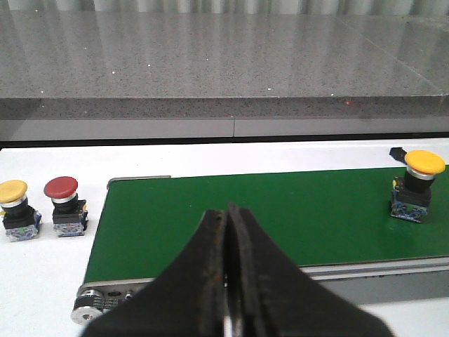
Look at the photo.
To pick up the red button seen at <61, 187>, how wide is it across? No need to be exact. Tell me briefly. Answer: 4 cm or so.
